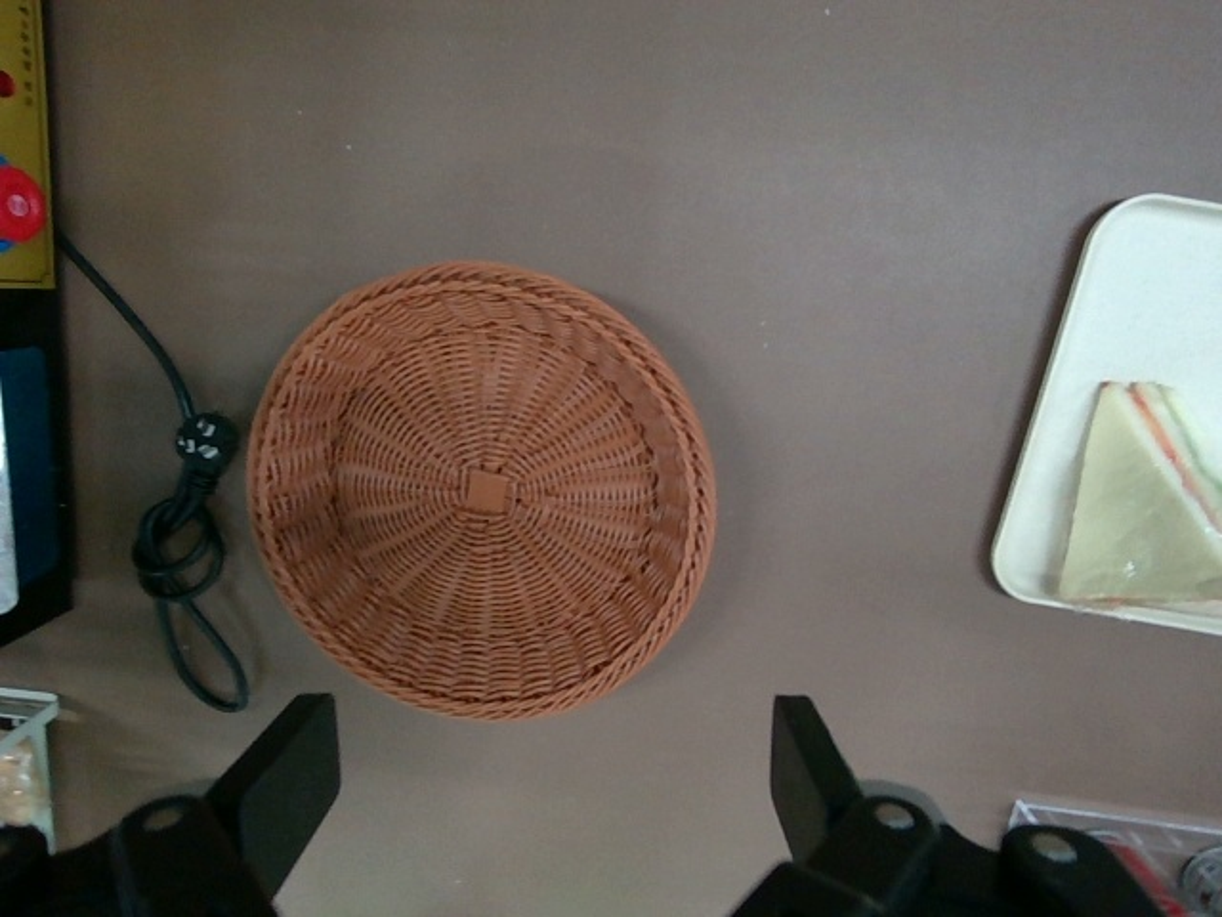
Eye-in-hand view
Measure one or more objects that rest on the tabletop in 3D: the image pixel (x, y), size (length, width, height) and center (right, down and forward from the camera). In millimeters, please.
round wicker basket: [480, 490], [281, 281, 60], [-81, 23, 482] mm

